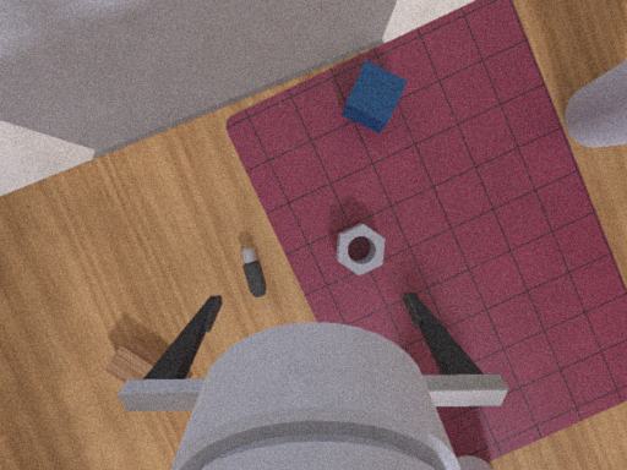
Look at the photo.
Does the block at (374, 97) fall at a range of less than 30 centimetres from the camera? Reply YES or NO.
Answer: YES.
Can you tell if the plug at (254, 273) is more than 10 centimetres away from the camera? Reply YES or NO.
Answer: YES.
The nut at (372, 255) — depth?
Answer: 24.2 centimetres.
